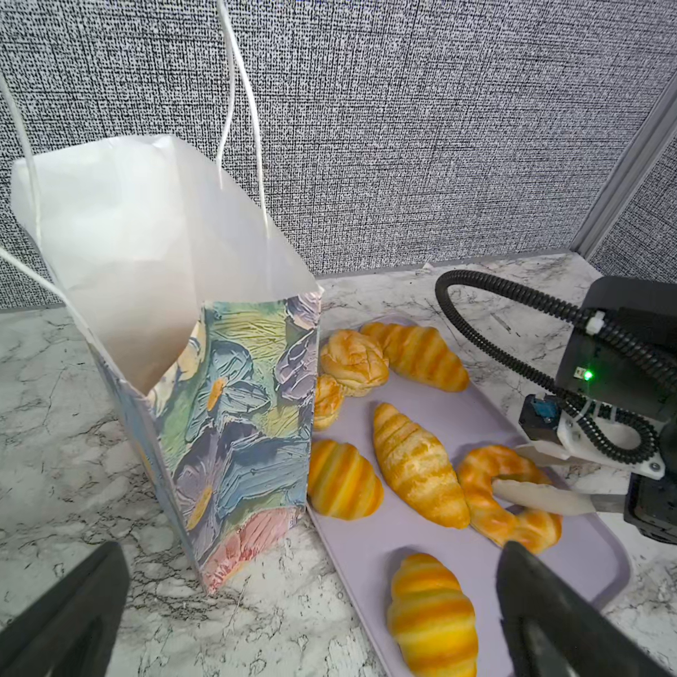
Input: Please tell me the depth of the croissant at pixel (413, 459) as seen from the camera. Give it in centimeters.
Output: About 37.9 centimeters.
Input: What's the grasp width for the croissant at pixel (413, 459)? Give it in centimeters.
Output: About 6.7 centimeters.
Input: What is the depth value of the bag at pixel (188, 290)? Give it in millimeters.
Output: About 377 millimeters.
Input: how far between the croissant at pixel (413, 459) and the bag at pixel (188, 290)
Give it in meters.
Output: About 0.275 meters.
